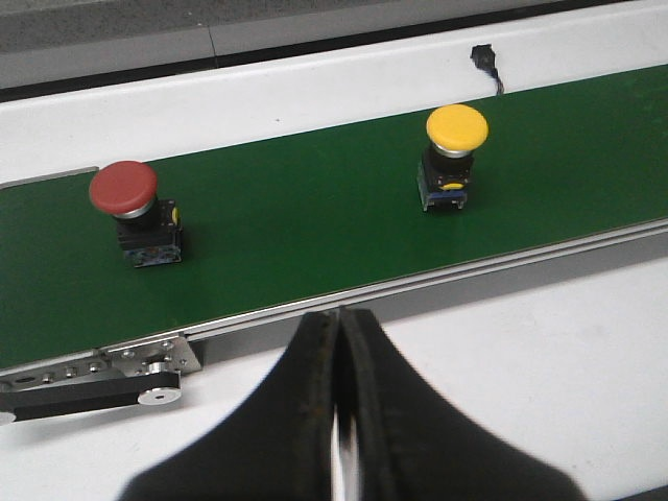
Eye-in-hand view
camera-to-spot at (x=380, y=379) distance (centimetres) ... 9
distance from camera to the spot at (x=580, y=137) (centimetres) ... 41
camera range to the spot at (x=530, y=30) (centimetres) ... 59
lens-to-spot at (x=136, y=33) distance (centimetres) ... 51
